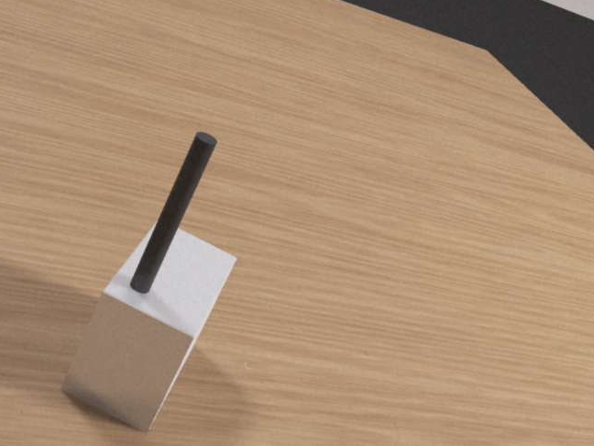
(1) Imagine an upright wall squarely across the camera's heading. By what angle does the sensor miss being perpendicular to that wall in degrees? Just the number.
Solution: 65
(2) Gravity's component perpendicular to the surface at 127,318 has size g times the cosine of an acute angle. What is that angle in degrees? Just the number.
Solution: 90
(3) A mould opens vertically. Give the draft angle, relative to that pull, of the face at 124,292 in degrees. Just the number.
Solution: 90
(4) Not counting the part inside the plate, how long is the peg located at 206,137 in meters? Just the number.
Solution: 0.06
